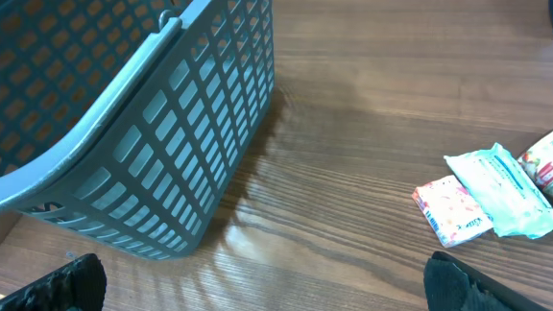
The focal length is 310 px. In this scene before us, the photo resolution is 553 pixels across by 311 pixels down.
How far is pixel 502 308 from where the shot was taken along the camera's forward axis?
68mm

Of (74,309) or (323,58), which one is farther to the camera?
(323,58)

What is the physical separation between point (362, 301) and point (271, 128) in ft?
0.954

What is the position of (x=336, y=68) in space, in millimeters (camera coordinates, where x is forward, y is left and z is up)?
(580, -110, 160)

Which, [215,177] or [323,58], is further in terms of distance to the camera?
[323,58]

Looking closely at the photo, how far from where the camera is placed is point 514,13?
59.3cm

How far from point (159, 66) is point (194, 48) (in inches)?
3.18

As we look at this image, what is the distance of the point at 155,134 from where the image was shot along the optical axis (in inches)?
9.50

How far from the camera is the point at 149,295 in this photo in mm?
393

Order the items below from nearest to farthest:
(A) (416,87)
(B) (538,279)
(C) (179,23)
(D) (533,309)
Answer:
(D) (533,309) < (C) (179,23) < (B) (538,279) < (A) (416,87)

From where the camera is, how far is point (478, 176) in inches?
15.00

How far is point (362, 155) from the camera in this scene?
464 millimetres

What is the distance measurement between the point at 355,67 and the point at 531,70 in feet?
0.899

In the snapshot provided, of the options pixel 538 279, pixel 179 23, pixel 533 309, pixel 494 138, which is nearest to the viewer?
pixel 533 309

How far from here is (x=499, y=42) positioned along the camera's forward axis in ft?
1.828

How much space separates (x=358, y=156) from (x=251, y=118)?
0.168m

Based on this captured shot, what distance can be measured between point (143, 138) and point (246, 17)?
188mm

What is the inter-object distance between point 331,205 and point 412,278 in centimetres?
12.9

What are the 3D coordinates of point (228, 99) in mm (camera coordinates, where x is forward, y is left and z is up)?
(353, 54, 64)

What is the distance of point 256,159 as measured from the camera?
0.489 m

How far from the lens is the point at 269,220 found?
1.404 feet

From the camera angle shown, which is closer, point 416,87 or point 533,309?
point 533,309

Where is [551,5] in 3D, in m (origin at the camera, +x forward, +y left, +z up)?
(0.571, -0.490, 0.268)
